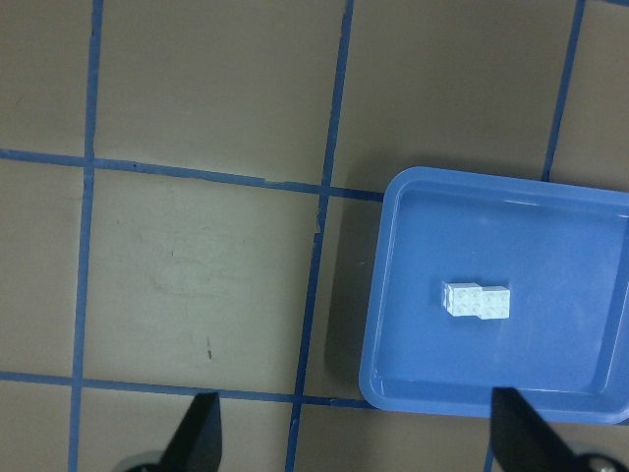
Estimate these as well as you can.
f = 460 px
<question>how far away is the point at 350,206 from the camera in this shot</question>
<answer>Looks like 19.1 in.</answer>
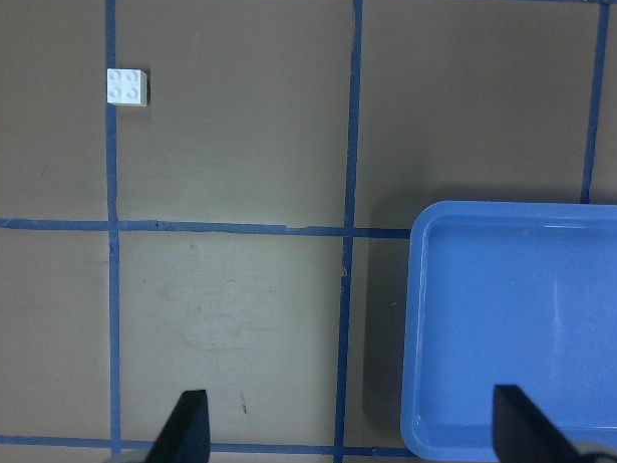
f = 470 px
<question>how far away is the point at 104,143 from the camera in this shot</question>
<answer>Looks like 18.3 in.</answer>
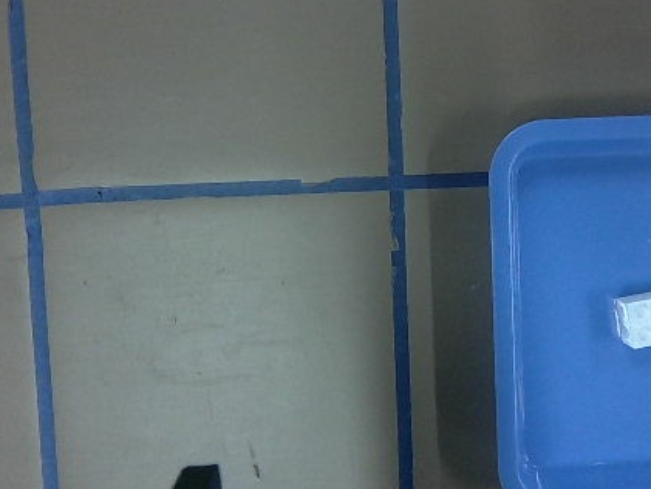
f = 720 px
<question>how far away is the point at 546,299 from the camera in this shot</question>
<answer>Looks like 19.0 in.</answer>
